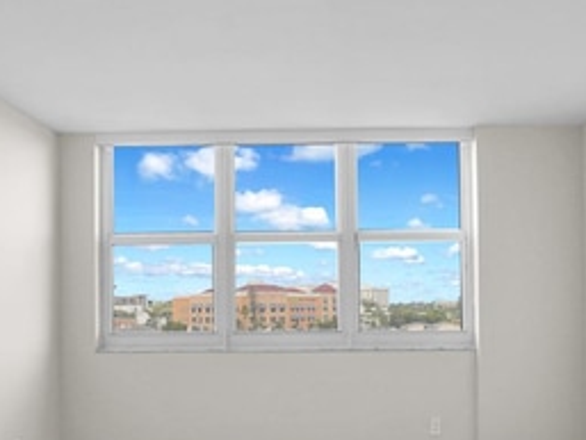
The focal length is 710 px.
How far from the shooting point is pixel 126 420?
505cm

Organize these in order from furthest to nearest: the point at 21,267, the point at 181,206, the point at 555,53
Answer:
1. the point at 181,206
2. the point at 21,267
3. the point at 555,53

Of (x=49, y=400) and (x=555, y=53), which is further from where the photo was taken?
(x=49, y=400)

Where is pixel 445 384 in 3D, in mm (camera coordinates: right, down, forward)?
(1099, 1187, 4995)

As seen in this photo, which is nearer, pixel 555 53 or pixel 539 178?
pixel 555 53

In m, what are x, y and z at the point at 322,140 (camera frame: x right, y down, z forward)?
(0.22, -0.56, 5.21)

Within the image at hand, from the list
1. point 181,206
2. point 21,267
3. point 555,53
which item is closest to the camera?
point 555,53

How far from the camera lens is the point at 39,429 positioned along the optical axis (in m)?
4.74

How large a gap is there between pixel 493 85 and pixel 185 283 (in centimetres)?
262

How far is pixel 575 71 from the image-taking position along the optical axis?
156 inches

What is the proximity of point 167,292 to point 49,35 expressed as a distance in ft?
7.86

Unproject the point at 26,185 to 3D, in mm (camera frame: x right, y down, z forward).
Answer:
(-1728, -204, 4737)

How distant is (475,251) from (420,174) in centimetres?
72

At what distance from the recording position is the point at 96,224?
5306 mm

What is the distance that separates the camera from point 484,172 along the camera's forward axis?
5.09 metres

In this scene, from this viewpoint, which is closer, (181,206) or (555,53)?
(555,53)

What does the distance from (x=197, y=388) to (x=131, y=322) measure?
0.74 m

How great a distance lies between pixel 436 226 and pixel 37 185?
2839mm

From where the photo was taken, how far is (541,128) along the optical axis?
16.9 feet

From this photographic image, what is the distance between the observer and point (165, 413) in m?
5.05

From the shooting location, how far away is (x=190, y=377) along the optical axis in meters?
5.08

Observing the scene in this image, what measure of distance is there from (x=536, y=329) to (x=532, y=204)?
2.93 feet

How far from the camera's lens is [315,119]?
4.88 meters
